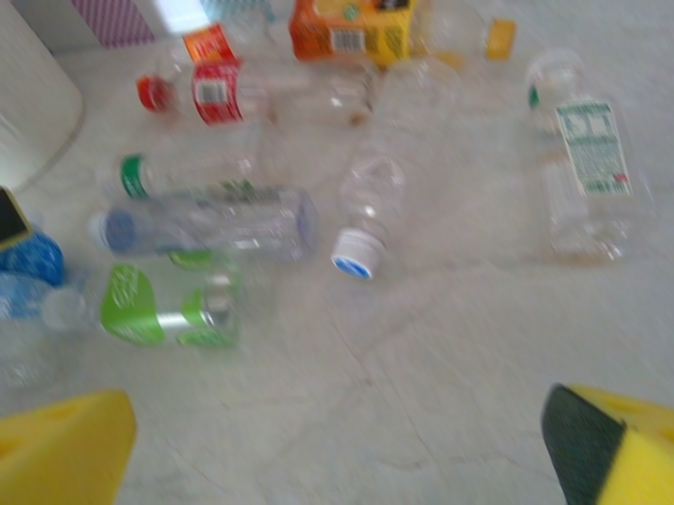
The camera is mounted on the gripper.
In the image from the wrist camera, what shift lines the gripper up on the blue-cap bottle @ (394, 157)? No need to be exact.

4 centimetres right, then 1 centimetre up

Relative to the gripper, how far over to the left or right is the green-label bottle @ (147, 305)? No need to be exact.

12 centimetres left

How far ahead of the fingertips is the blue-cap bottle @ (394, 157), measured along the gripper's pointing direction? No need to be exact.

21 centimetres

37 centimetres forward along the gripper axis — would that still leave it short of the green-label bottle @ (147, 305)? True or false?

False

